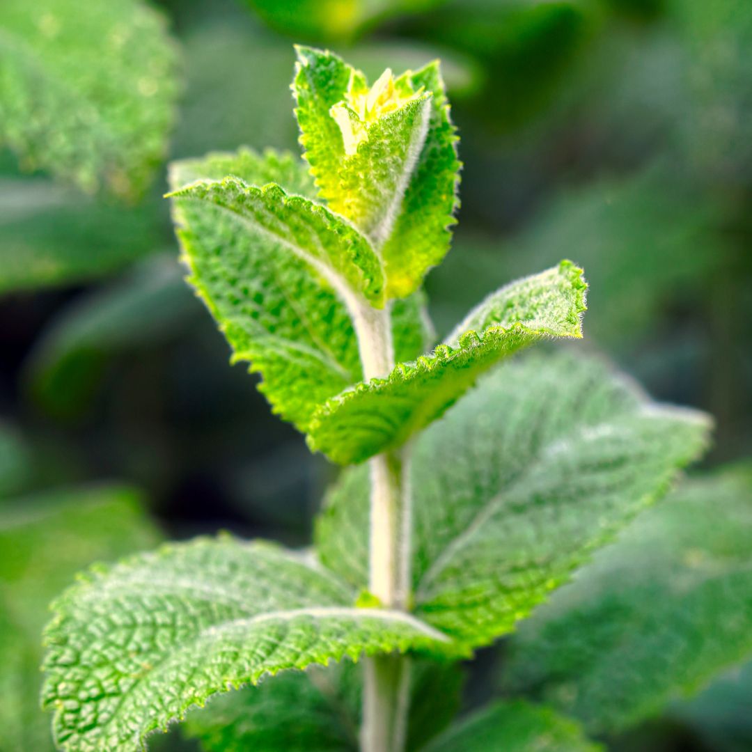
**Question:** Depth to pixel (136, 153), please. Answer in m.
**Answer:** 0.189 meters

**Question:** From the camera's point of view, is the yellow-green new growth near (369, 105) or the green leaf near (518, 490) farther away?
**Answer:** the green leaf

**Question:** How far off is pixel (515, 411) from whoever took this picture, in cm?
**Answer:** 17.0 centimeters

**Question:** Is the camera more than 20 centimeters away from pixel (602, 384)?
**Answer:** no

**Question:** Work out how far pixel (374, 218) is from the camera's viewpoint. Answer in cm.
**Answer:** 13.4 centimeters

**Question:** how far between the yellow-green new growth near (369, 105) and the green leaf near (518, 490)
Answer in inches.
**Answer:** 1.9 inches

